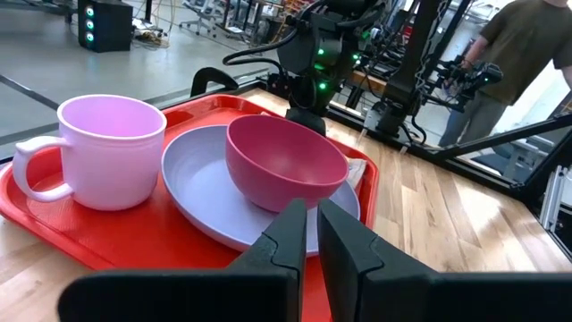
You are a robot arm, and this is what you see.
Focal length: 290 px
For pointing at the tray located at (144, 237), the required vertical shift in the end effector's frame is down.
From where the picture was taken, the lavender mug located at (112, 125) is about 0.302 m away.
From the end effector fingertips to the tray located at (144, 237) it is 0.229 m.
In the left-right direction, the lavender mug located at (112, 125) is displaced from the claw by 0.195 m left.
